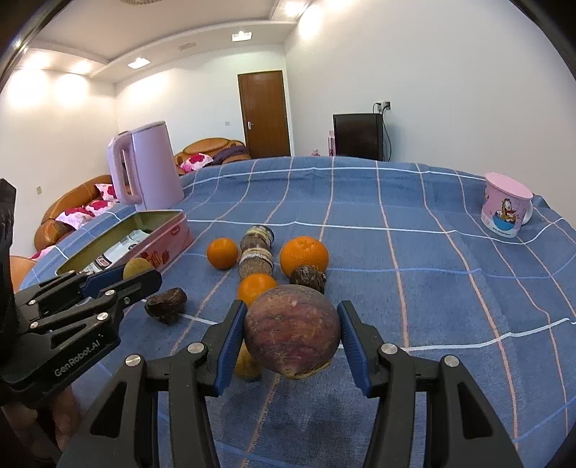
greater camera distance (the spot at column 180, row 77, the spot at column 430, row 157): the spot at column 180, row 77
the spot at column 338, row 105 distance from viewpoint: 2033 mm
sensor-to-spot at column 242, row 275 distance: 207 mm
